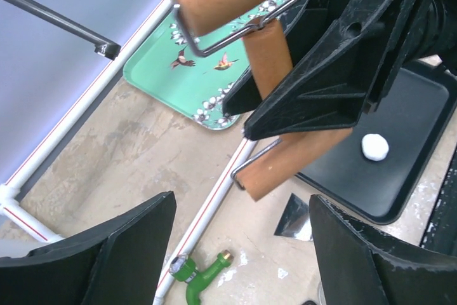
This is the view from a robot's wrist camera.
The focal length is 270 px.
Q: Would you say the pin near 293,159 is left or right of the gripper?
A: right
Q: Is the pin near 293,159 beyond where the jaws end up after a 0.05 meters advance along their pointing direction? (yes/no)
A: yes
